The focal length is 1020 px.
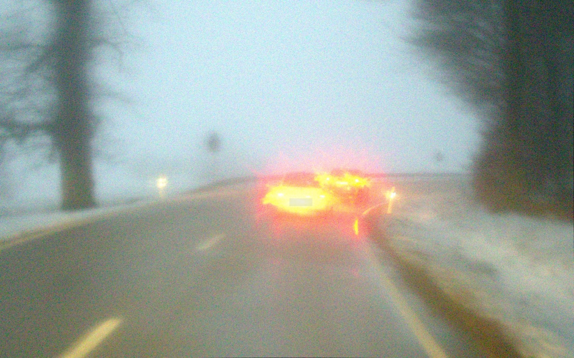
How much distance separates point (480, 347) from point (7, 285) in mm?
6056

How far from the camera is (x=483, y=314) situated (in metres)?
11.0

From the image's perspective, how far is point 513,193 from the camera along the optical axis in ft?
113

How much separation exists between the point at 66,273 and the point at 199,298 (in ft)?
9.27

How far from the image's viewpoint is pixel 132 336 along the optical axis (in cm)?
909

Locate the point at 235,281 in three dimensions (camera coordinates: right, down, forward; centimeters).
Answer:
(-67, 141, 1367)

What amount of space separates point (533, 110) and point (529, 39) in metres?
2.16

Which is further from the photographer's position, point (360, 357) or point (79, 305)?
point (79, 305)

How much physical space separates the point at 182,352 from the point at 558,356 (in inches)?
123

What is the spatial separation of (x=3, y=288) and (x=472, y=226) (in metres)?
18.6

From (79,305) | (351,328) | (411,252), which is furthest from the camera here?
(411,252)

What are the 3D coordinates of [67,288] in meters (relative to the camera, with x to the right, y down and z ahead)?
(-2.67, 1.38, 12.59)

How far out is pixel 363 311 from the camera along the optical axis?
1105 cm

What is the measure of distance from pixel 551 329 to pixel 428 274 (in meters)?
4.61

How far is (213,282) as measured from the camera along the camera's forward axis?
1353 cm

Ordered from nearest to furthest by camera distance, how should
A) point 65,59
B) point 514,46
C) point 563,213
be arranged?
point 563,213 → point 514,46 → point 65,59

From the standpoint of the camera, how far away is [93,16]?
124 ft

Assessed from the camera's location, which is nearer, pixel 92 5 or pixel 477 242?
pixel 477 242

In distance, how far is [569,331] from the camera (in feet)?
37.3

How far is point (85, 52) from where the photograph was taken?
37405 millimetres

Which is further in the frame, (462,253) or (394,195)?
(394,195)

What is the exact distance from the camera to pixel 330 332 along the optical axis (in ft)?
31.3

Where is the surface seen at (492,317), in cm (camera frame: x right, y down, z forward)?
(211, 144, 1044)
